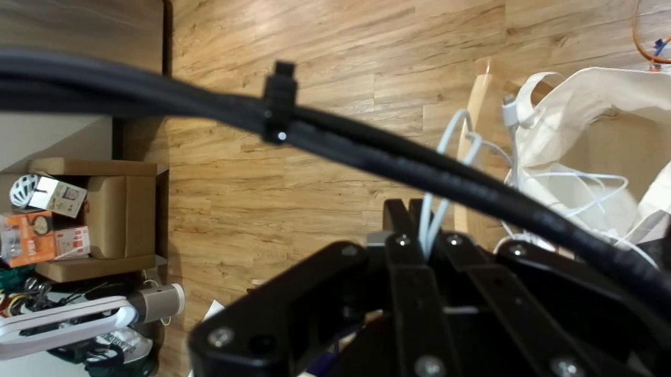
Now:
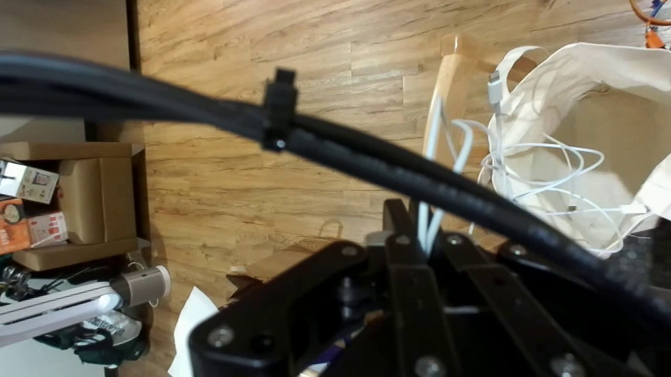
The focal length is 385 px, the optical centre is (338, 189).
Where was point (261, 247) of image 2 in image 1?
[279, 265]
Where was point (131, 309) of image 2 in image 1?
[143, 327]
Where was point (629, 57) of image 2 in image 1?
[637, 80]
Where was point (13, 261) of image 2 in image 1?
[36, 273]
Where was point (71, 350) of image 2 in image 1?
[82, 365]
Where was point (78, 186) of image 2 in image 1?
[104, 202]
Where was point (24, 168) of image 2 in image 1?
[56, 183]
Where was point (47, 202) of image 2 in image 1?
[74, 217]
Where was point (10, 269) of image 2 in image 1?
[32, 280]
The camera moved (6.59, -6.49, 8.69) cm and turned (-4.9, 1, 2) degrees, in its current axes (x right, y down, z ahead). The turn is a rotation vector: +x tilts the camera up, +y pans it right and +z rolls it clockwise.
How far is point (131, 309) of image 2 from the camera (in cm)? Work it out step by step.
In image 1: (143, 327)
Lens distortion: small
Without the rotation = (143, 327) rotated by (4.9, -1, -2) degrees = (144, 299)
Parallax in x = 144 - 131 = 13 px
Pixels from centre = 144 - 338 = -194 px
Depth = (focal length * move right - pixels from centre * move ahead) / parallax = (385 * 6.59 - (-194) * 8.69) / 13 = (2537.15 - (-1685.86)) / 13 = 4223.01 / 13 = 324.8 cm
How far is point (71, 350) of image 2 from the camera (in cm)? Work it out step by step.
In image 1: (82, 365)
Lens distortion: small
Without the rotation = (82, 365) rotated by (4.9, -1, -2) degrees = (87, 337)
Parallax in x = 87 - 71 = 16 px
Pixels from centre = 87 - 338 = -251 px
Depth = (focal length * move right - pixels from centre * move ahead) / parallax = (385 * 6.59 - (-251) * 8.69) / 16 = (2537.15 - (-2181.19)) / 16 = 4718.34 / 16 = 294.9 cm
